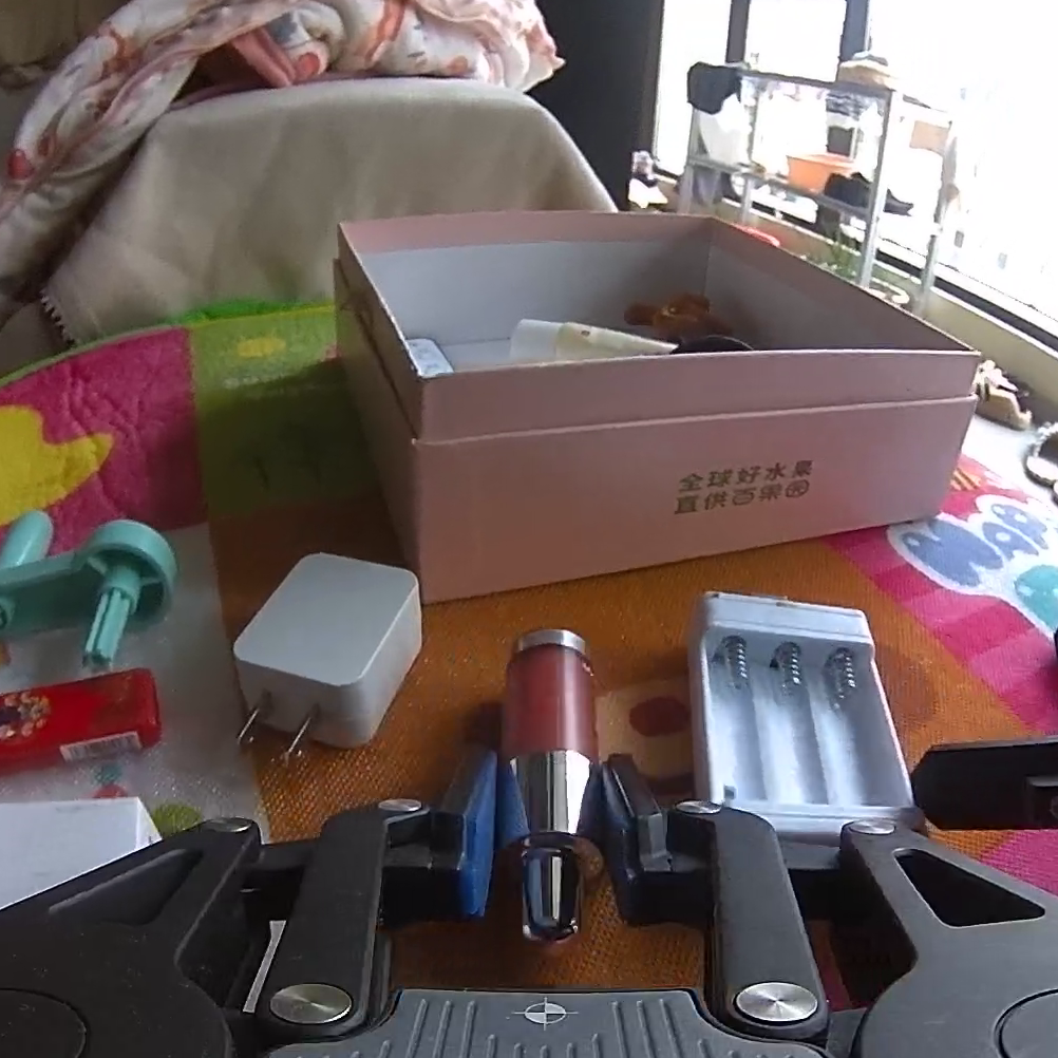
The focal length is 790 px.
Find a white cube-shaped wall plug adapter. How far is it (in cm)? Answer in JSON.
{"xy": [329, 653], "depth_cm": 17.2}
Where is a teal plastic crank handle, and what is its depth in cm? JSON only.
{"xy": [71, 579], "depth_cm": 18.9}
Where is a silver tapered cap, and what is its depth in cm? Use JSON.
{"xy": [554, 796], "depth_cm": 13.2}
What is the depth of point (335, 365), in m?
0.355
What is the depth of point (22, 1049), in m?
0.046
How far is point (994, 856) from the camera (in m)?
0.157
